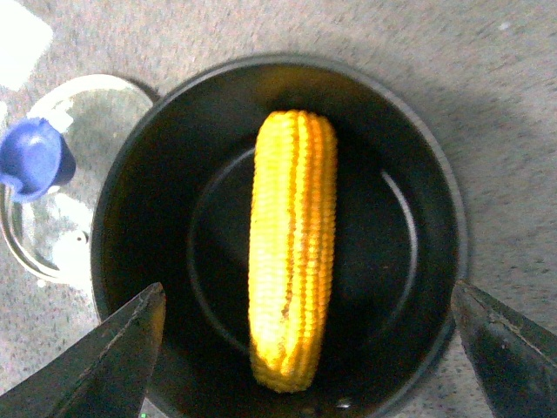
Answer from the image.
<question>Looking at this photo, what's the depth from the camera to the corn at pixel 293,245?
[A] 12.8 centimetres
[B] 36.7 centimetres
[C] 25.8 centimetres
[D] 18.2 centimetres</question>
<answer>D</answer>
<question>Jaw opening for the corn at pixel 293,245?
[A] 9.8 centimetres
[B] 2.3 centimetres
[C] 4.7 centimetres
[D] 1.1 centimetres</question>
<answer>C</answer>
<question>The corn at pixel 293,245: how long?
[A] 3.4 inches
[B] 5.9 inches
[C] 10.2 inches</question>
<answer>B</answer>
